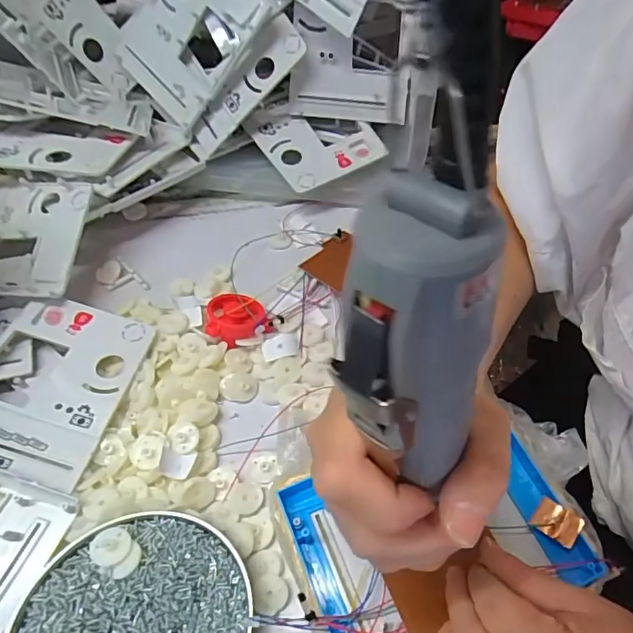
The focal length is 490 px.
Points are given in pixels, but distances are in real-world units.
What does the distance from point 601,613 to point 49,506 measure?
0.340 meters

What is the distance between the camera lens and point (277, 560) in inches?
12.53

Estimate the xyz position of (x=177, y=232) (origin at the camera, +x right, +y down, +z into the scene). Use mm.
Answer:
(-138, -82, 552)

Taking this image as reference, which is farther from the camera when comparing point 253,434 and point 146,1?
point 146,1

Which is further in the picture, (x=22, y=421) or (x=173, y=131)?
(x=173, y=131)

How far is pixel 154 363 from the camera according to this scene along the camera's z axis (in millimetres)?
418

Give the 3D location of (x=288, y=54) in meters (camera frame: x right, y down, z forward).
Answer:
(-0.020, -0.250, 0.519)

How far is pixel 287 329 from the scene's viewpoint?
1.444 feet

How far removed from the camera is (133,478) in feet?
1.156

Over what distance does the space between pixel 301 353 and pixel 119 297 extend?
18.3cm

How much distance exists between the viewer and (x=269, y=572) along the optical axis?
30.9cm

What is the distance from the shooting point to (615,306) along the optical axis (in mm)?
291

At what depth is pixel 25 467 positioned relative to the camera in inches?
14.37

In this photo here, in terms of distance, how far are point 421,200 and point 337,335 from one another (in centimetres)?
34.1

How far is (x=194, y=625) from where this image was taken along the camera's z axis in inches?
11.53

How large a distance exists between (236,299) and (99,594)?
24.8 cm

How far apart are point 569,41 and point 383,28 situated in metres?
0.370

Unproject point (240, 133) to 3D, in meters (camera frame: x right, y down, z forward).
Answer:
(-0.072, -0.186, 0.555)

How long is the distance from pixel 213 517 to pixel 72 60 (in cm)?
52.3

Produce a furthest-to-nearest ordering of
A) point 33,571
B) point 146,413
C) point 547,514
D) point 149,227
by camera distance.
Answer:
point 149,227
point 146,413
point 33,571
point 547,514

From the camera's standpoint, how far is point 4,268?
51.0 centimetres

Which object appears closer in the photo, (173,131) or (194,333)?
(194,333)

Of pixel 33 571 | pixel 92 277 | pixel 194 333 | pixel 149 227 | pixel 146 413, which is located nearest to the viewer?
pixel 33 571
